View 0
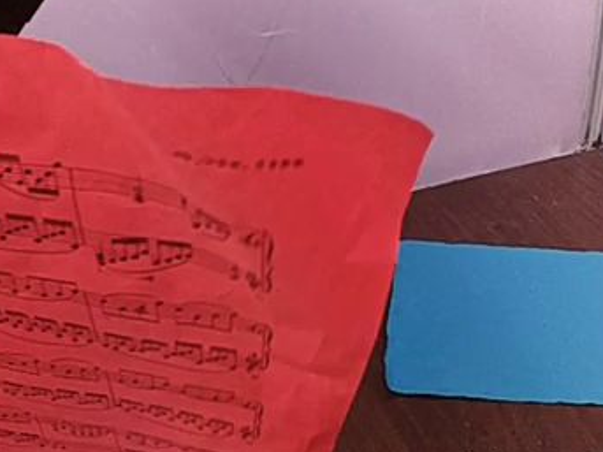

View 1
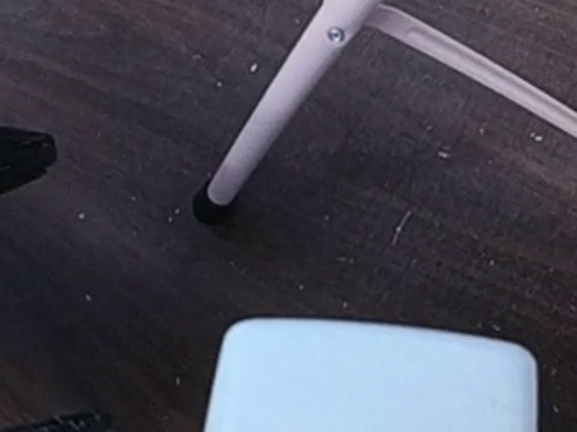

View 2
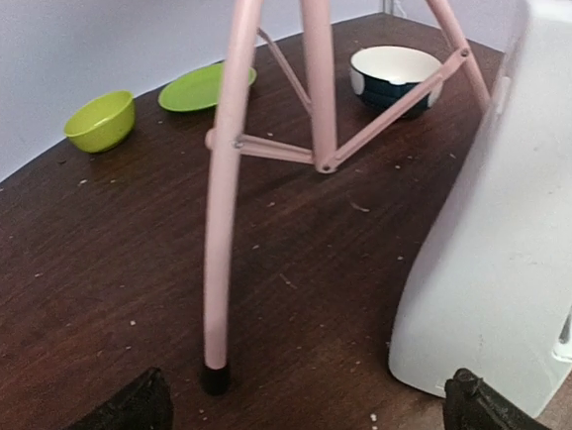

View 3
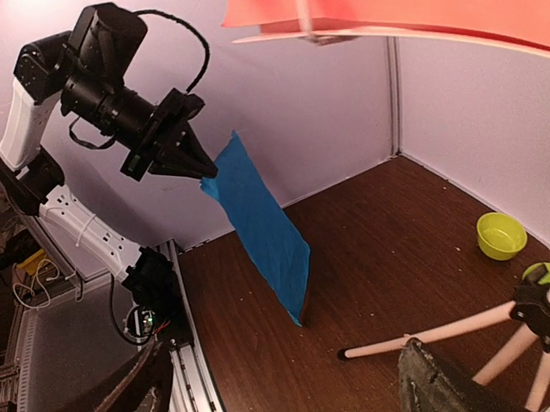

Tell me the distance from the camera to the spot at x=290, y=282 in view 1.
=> Around 29.6cm.
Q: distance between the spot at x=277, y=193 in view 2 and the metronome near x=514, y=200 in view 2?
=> I'd say 24.0cm.
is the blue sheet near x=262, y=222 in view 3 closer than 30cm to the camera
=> nope
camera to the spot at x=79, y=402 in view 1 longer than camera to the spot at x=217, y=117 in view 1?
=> nope
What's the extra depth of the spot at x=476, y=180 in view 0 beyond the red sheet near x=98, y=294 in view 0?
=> Depth difference is 57.7cm.
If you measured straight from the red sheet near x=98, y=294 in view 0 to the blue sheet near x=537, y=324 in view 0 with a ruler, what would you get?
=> Somewhere around 47.1cm.
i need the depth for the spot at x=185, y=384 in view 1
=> Roughly 28.7cm from the viewpoint.
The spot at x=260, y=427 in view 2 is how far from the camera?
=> 18.0cm, roughly.
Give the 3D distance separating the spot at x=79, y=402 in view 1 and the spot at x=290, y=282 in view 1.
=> 12.1cm
